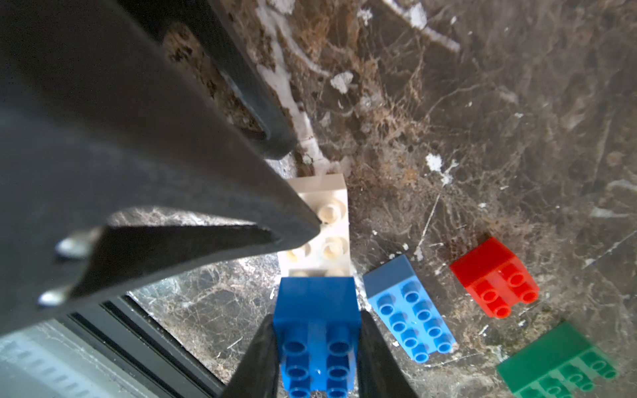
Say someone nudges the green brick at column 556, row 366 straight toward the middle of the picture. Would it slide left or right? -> Left
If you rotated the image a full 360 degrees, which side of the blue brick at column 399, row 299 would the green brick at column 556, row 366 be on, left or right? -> Right
